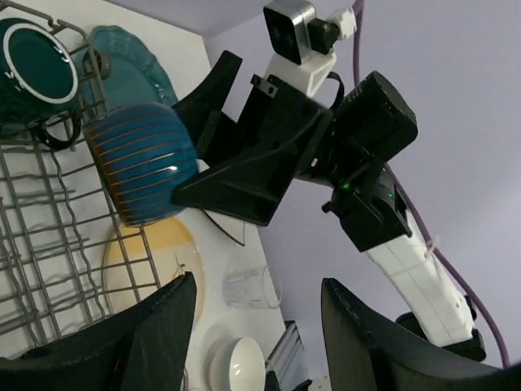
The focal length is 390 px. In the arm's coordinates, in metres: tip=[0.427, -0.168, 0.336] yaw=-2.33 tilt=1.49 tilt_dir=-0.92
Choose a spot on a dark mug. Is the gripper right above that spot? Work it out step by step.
Dark mug: at (17, 73)
Spot straight below the gripper: left of the picture
Gap right in the picture ≈ -0.032 m, after correcting for the viewing angle (in raw pixels, the point is right of the landing spot)
Gap up in the picture ≈ 0.214 m
Picture right, in the arm's axes = (cos(yaw), sin(yaw)) = (cos(-2.33), sin(-2.33)) = (-0.688, -0.725)
Picture up, in the arm's axes = (-sin(yaw), cos(yaw)) = (0.725, -0.688)
Move = gap right × picture right + gap up × picture up = -0.032 × (-0.688, -0.725) + 0.214 × (0.725, -0.688) = (0.177, -0.124) m
Target = tip + move = (0.427, -0.168) + (0.177, -0.124) = (0.604, -0.292) m
Distance to move = √(0.177² + (-0.124)²) = 0.216 m
Lined up (within 0.02 m)? 0.216 ≥ 0.02, so no
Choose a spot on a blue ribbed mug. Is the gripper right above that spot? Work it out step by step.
Blue ribbed mug: at (141, 147)
Spot straight below the gripper: left of the picture
Gap right in the picture ≈ 0.008 m
Gap up in the picture ≈ 0.114 m
Picture right, in the arm's axes = (cos(yaw), sin(yaw)) = (cos(-2.33), sin(-2.33)) = (-0.688, -0.725)
Picture up, in the arm's axes = (-sin(yaw), cos(yaw)) = (0.725, -0.688)
Move = gap right × picture right + gap up × picture up = 0.008 × (-0.688, -0.725) + 0.114 × (0.725, -0.688) = (0.077, -0.084) m
Target = tip + move = (0.427, -0.168) + (0.077, -0.084) = (0.504, -0.252) m
Distance to move = √(0.077² + (-0.084)²) = 0.114 m
Lined up (within 0.02 m)? 0.114 ≥ 0.02, so no
